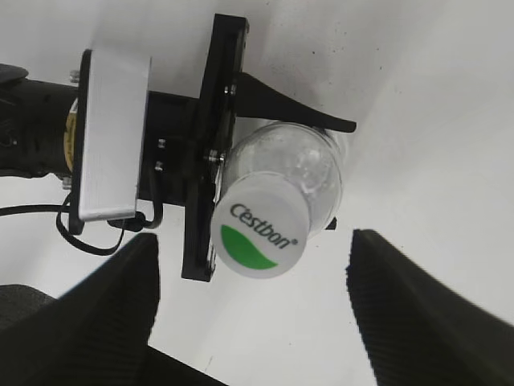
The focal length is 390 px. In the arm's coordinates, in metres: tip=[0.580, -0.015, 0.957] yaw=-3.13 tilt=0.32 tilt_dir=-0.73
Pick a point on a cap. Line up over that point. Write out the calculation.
Cap: at (259, 235)
Where the gripper would land: (258, 254)
Error right in the image ≈ 0.000 m
Error up in the image ≈ 0.006 m
Image right, in the arm's axes = (cos(yaw), sin(yaw)) = (cos(-3.13), sin(-3.13)) = (-1.000, -0.012)
Image up, in the arm's axes = (-sin(yaw), cos(yaw)) = (0.012, -1.000)
Move = error right × image right + error up × image up = 0.000 × (-1.000, -0.012) + 0.006 × (0.012, -1.000) = (0.000, -0.006) m
New position = tip + move = (0.580, -0.015) + (0.000, -0.006) = (0.580, -0.021) m
Distance to move = √(0.000² + (-0.006)²) = 0.006 m
Already lined up (within 0.02 m)? 0.006 < 0.02, so yes
